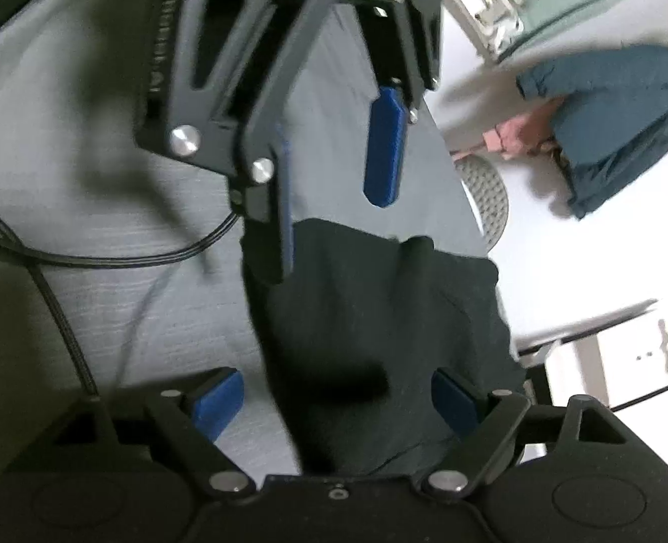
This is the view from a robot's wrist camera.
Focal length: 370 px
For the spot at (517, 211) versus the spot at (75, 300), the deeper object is the spot at (517, 211).
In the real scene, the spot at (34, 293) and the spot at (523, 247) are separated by 156.4 centimeters, point to point.
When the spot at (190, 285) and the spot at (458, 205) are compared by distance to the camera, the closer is the spot at (190, 285).
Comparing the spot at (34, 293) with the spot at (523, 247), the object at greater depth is the spot at (523, 247).
